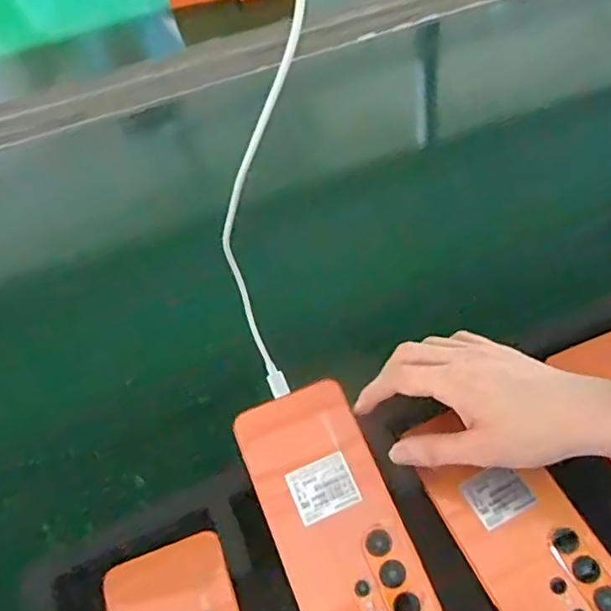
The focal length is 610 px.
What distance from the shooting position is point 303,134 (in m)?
1.65

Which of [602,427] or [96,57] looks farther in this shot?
[96,57]

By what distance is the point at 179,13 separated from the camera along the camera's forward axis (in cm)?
95.8

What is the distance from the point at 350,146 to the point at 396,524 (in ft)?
4.71

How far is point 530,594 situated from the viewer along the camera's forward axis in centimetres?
34.7

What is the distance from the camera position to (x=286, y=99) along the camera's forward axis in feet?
5.29

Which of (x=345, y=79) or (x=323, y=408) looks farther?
(x=345, y=79)

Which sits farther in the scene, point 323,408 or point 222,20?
point 222,20

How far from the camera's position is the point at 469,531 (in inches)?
14.75

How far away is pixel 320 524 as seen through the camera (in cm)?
37.8

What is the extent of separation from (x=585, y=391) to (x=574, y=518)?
87 millimetres

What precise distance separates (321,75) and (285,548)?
4.673 feet

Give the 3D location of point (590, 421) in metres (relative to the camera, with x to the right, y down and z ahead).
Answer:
(0.162, 0.066, 0.335)

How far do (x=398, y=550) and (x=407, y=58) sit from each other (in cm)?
138.9

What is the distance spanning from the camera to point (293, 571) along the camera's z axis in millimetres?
365

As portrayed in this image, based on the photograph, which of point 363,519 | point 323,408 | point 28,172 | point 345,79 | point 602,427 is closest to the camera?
point 602,427

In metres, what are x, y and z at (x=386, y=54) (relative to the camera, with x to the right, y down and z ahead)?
(0.200, -0.610, 1.539)

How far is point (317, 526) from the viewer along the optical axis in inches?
14.87

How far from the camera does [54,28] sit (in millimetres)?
1384

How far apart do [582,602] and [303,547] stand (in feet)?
0.55

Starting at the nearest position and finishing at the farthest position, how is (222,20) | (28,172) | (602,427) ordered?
(602,427), (222,20), (28,172)

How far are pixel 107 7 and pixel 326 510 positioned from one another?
1.35 m

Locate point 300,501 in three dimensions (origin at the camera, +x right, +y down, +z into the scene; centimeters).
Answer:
(-0.3, 12.6, 38.6)
